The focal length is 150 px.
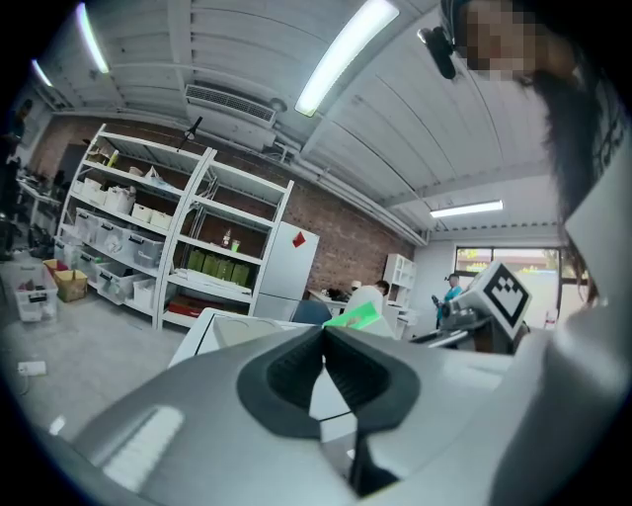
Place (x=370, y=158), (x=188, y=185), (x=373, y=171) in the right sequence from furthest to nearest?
(x=373, y=171) → (x=370, y=158) → (x=188, y=185)

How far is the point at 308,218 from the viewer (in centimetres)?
243.8

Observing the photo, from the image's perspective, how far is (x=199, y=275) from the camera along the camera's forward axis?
4.294ft

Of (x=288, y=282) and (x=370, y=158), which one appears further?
(x=370, y=158)

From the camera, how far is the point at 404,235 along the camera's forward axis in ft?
11.321

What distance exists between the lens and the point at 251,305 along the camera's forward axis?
144.8 cm

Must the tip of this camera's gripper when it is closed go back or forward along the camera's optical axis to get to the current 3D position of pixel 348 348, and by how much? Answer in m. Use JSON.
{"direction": "back", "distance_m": 0.032}

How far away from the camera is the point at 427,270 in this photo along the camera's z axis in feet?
11.102

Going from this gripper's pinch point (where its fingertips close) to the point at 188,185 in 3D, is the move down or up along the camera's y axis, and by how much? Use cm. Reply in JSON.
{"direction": "up", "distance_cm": 73.8}

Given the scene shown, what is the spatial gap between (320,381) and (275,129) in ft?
8.370

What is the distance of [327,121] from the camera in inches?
53.70

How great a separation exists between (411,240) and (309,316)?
141.23 inches

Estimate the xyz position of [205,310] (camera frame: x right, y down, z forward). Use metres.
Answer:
(-0.491, 0.253, 0.536)

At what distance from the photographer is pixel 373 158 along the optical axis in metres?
1.948

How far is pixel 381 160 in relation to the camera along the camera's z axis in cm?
178.6

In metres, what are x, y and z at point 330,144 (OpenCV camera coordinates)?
(0.173, -1.594, 1.913)

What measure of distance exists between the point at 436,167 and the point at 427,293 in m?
2.922

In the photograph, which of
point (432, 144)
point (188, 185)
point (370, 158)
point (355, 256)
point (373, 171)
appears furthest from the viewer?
point (355, 256)

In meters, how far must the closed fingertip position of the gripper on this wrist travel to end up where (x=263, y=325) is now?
0.515

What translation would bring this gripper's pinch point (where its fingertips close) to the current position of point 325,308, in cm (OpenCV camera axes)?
(5.6, 46.9, 123.2)

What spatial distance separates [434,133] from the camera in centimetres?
117.5

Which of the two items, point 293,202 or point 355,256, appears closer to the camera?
point 293,202

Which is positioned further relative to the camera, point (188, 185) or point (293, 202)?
point (293, 202)

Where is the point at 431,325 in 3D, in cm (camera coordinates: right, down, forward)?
(266.9, 172.8, 284.4)

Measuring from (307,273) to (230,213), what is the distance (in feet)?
3.628

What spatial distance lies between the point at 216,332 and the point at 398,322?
122.43 inches

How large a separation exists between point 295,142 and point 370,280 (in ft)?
9.446
